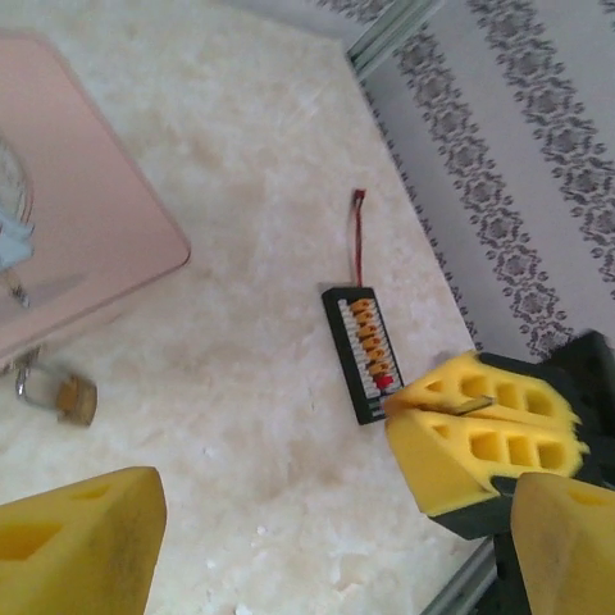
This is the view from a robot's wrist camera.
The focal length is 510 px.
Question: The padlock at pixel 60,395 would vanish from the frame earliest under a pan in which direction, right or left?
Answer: right

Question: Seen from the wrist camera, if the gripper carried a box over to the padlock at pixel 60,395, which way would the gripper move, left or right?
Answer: left

